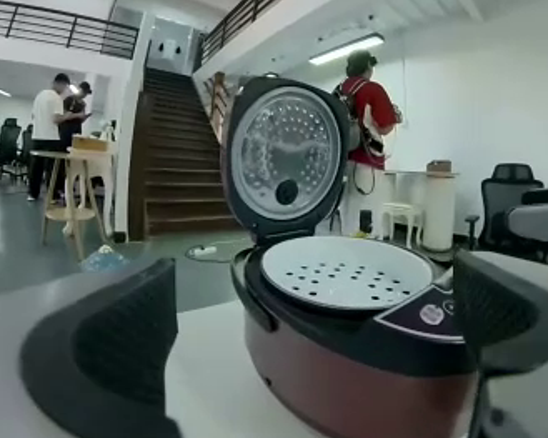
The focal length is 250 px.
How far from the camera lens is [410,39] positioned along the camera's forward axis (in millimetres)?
2206

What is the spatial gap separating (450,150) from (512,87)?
91.4 centimetres

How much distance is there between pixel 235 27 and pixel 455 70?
3.703 meters

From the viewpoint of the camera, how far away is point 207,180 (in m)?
3.213

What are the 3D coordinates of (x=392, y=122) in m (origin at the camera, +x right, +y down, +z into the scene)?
(0.779, -0.610, 1.449)

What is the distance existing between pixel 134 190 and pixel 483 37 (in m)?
3.725

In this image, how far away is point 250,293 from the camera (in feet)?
1.036

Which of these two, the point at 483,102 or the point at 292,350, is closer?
the point at 292,350

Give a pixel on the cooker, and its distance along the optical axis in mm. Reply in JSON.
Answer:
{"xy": [348, 353], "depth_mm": 202}

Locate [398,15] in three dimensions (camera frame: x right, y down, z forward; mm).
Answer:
(1398, -2256, 1992)

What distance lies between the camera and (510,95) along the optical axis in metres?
1.538

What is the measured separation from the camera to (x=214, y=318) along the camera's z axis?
547 millimetres

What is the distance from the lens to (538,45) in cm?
115.4

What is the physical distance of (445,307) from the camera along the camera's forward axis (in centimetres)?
18.8

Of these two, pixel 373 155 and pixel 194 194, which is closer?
pixel 373 155

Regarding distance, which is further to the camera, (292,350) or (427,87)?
(427,87)

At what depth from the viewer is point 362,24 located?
2.285 m

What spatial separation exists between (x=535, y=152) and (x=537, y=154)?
0.022 metres
